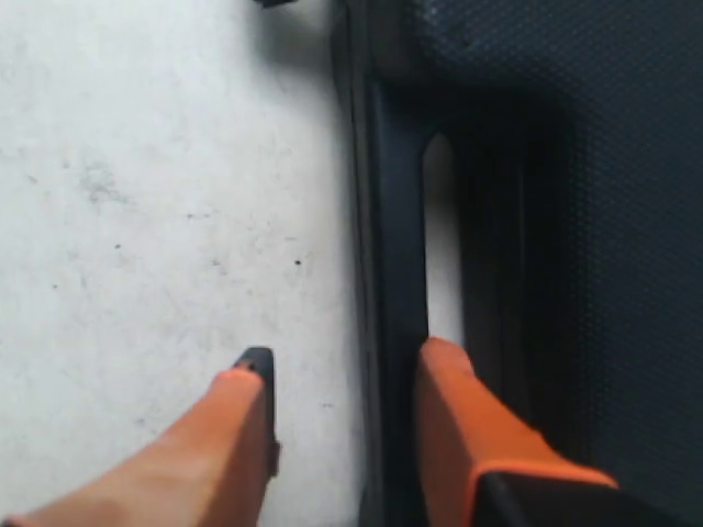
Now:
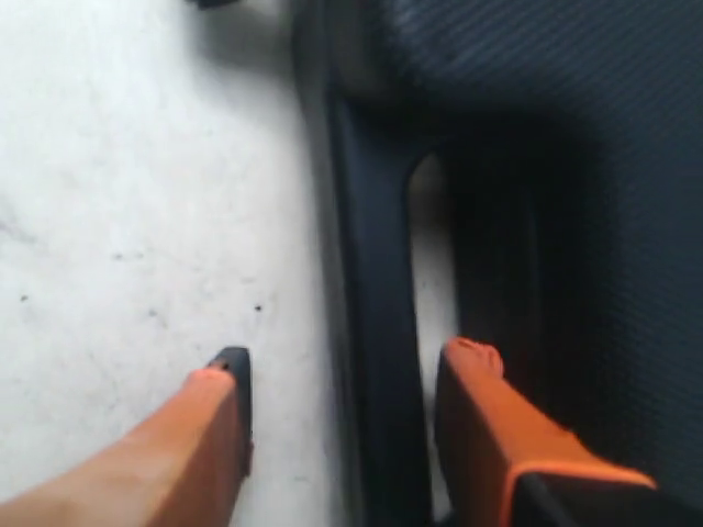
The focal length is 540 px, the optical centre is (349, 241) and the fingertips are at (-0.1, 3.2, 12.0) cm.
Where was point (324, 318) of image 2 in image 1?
[351, 275]
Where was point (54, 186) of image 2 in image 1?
[142, 157]
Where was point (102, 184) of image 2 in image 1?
[179, 157]
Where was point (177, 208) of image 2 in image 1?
[236, 177]
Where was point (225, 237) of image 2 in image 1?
[273, 202]
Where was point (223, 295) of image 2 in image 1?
[271, 251]
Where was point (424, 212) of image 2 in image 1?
[436, 186]
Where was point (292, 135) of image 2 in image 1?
[329, 120]
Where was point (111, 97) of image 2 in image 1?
[188, 84]
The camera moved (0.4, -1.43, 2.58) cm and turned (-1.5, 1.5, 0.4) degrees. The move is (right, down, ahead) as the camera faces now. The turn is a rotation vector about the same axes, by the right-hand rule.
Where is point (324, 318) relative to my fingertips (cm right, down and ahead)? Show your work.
Same point in image 1: (351, 275)
Lens distortion: small
Corrected for the turn = (351, 275) rotated by (1.5, -1.5, -0.4) degrees = (337, 261)
Shift in y = 261 − 318 = -57 px
Pixels from centre = 261 − 241 = 20 px
Depth = (focal length × move down − pixels from centre × move ahead) / shift = (540 × (-1.43) − 20 × 2.58) / (-57) = (-772.2 − 51.6) / (-57) = -823.8 / (-57) = 14.5 cm
Right of the camera = (x − centre x) × depth / focal length = (324 − 349) × 14.5 / 540 = -0.7 cm
Down from the camera = (y − centre y) × depth / focal length = (318 − 241) × 14.5 / 540 = 2.1 cm
From the fingertips = (right, down, depth) − fingertips = (-0.7, 2.1, 14.5) − (-0.1, 3.2, 12.0) = (-0.6, -1.1, 2.5) cm
Would the fingertips close on that exact spot? no
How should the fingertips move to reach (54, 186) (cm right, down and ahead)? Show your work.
Same point in image 1: (142, 157)
Lens distortion: small
Corrected for the turn = (142, 157) rotated by (1.5, -1.5, -0.4) degrees = (124, 143)
Shift in x = 124 − 54 = 70 px
Pixels from centre = 124 − 349 = -225 px
Depth = (focal length × move right − pixels from centre × move ahead) / shift = (540 × 0.4 − (-225) × 2.58) / 70 = (216 − (-580.5)) / 70 = 796.5 / 70 = 11.4 cm
Right of the camera = (x − centre x) × depth / focal length = (54 − 349) × 11.4 / 540 = -6.2 cm
Down from the camera = (y − centre y) × depth / focal length = (186 − 241) × 11.4 / 540 = -1.2 cm
From the fingertips = (right, down, depth) − fingertips = (-6.2, -1.2, 11.4) − (-0.1, 3.2, 12.0) = (-6.1, -4.4, -0.6) cm
Would the fingertips close on that exact spot? no
